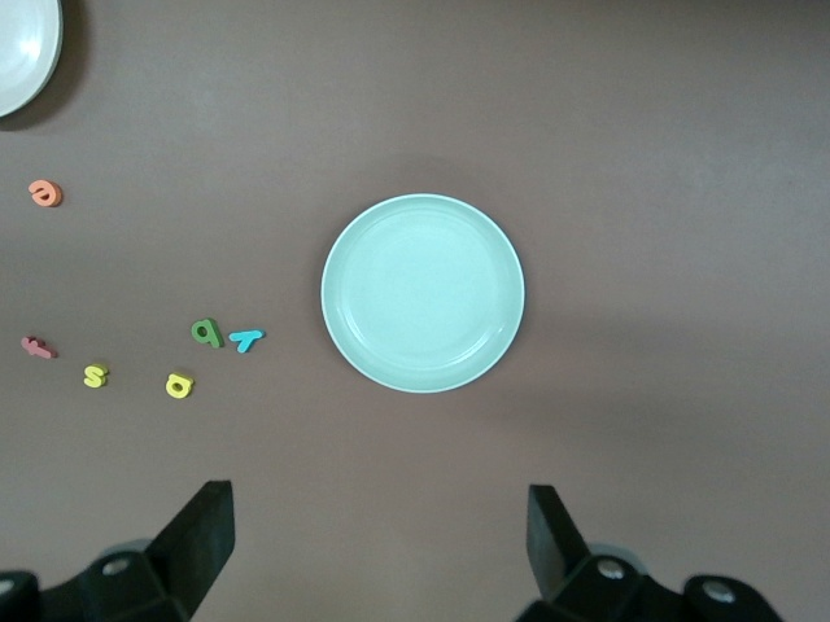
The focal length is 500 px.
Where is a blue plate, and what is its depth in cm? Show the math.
Pixel: (422, 294)
Edge pixels: (322, 293), (523, 293)
Apparent size = 523 - 322 = 201 px
Real size ≈ 19.6 cm
Depth = focal length * real size / apparent size = 500 * 19.6 / 201 = 48.8 cm
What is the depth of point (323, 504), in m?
0.574
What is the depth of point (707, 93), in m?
0.463
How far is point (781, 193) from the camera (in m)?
0.481
